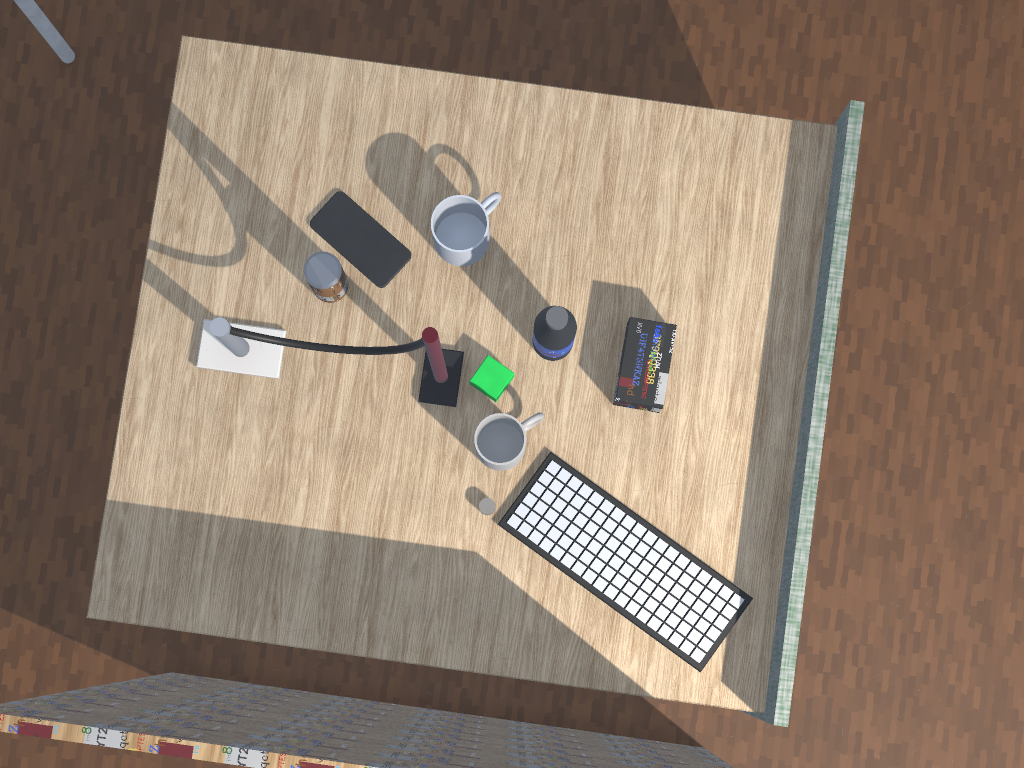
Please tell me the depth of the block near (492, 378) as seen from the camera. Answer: 285 centimeters.
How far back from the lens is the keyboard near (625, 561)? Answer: 285 centimeters.
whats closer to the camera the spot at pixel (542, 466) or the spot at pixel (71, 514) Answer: The spot at pixel (542, 466).
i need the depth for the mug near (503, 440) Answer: 288 centimeters.
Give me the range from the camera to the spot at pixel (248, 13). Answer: 388 centimeters.
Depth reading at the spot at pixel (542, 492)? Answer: 286 centimeters.
